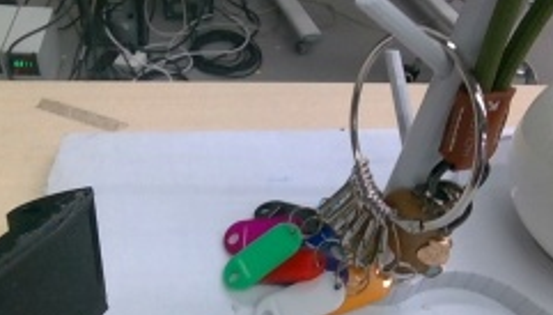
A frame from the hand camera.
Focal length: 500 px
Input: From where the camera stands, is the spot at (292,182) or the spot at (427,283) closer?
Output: the spot at (427,283)
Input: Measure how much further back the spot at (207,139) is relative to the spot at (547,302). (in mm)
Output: about 74 mm
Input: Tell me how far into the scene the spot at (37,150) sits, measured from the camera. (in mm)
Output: about 339 mm
